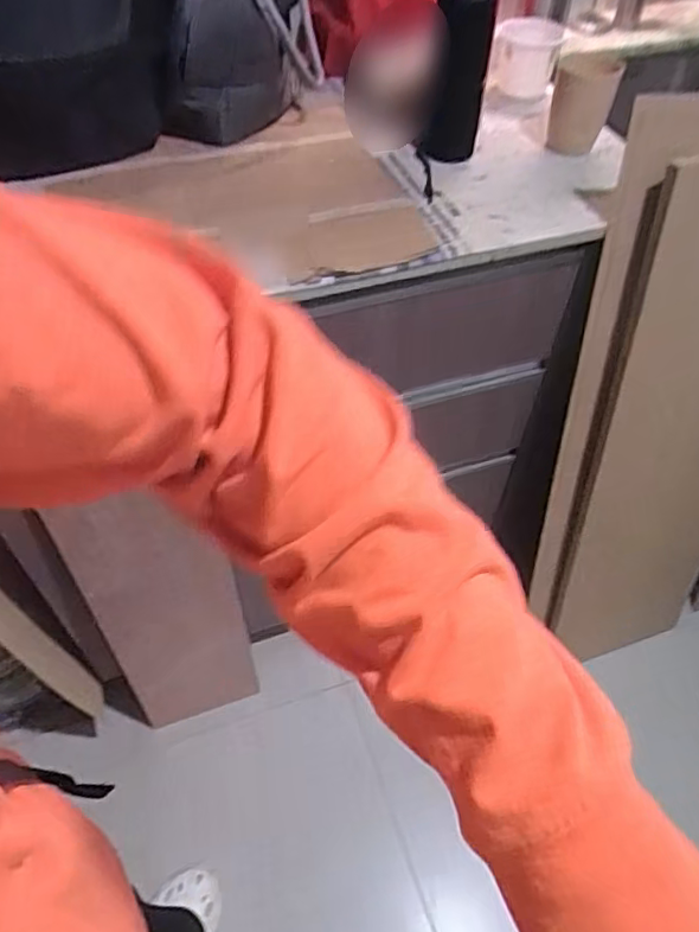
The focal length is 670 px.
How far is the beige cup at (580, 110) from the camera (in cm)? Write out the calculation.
Edges: (593, 55), (573, 156)
True span: about 14.1 cm
Apparent span = sqrt((593 - 573)^2 + (156 - 55)^2) = 103 px
Depth = focal length * true span / apparent span = 670 * 14.1 / 103 = 91.7 cm
